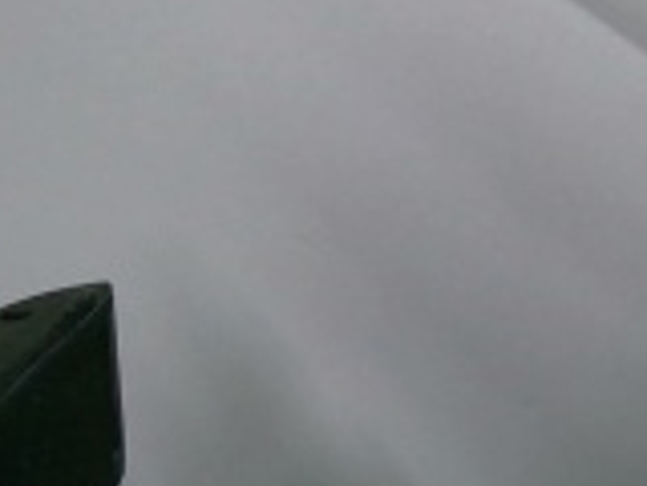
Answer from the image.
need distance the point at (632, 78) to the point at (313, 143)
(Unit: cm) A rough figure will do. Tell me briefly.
About 5 cm.
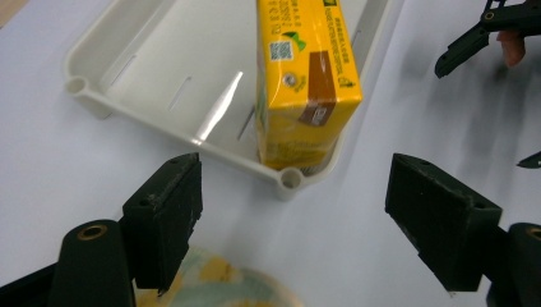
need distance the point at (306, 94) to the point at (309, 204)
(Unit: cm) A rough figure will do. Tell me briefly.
About 11 cm.
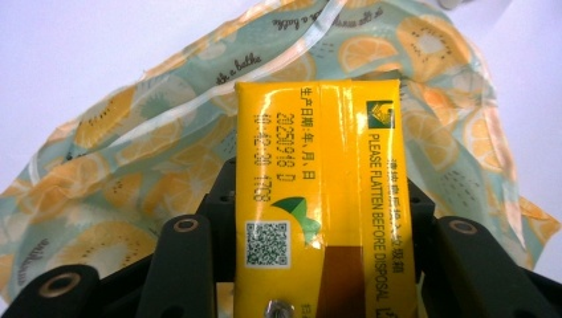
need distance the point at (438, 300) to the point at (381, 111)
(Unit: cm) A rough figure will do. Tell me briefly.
About 5 cm.
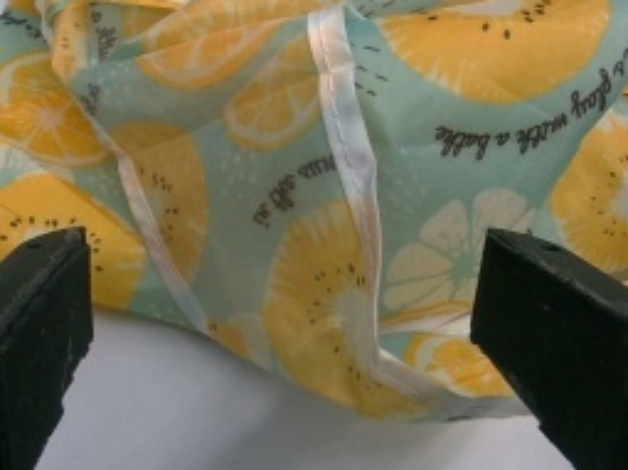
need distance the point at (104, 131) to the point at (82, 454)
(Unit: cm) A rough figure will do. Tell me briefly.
About 8 cm.
